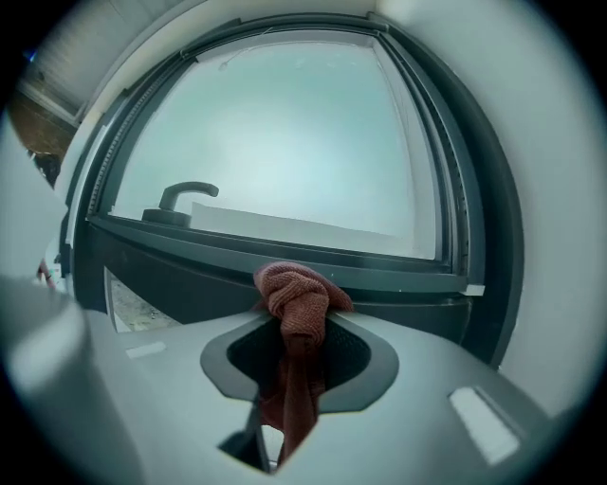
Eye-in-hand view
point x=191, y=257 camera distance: 11.0 cm.
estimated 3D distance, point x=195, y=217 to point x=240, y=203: 8.4 cm.
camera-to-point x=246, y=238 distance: 13.7 cm.
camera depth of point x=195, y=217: 19.9 cm.
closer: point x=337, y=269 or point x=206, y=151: Point x=337, y=269.
